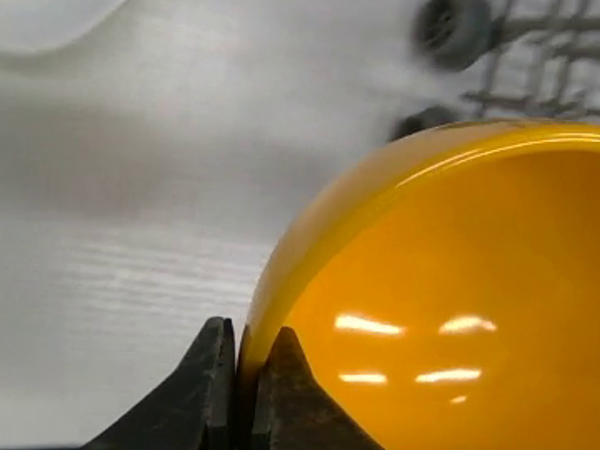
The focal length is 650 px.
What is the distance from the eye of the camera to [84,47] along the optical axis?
0.227 m

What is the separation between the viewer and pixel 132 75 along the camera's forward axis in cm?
23.8

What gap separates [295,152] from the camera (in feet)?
0.915

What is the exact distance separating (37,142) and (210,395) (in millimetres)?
160

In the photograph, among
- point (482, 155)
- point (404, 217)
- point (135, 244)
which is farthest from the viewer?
point (135, 244)

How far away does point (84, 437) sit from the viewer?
0.259 meters

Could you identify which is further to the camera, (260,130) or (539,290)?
(260,130)

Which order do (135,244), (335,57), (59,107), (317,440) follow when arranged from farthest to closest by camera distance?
(335,57) → (135,244) → (59,107) → (317,440)

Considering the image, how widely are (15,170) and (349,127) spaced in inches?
5.44

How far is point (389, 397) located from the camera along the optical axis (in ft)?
0.558

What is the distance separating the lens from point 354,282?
159 millimetres

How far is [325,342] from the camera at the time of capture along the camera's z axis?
0.161m

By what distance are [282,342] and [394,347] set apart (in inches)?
2.12

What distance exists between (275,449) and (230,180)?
0.198 metres

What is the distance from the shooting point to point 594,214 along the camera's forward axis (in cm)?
14.7

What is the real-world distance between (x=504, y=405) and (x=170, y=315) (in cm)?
14.4

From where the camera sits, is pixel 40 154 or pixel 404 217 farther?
pixel 40 154

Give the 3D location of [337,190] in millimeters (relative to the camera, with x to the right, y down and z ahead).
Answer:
(7, -6, 123)

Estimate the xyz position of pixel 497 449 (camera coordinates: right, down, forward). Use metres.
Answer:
(0.052, 0.059, 0.170)

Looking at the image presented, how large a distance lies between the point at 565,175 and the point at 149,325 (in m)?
0.177

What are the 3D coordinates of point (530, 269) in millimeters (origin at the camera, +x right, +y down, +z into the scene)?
(58, 11, 165)

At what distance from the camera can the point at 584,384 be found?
6.56 inches

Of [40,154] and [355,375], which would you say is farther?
[40,154]
